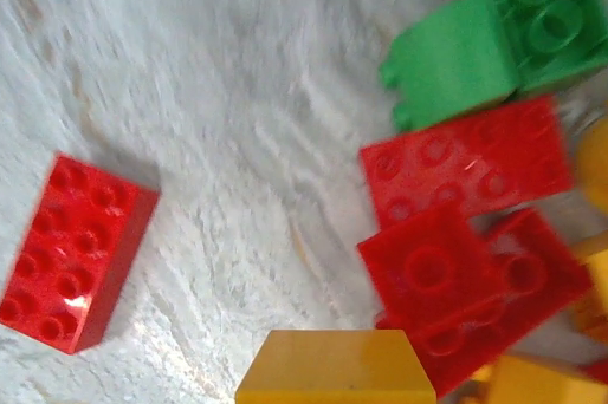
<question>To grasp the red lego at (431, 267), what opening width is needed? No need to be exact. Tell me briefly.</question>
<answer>Just about 3 centimetres.</answer>
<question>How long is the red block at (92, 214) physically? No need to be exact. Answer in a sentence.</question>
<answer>My estimate is 6 centimetres.</answer>
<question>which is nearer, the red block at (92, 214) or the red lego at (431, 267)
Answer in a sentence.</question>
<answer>I'd say the red lego.</answer>
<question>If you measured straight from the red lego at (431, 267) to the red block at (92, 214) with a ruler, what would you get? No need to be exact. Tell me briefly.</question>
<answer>Roughly 12 centimetres.</answer>
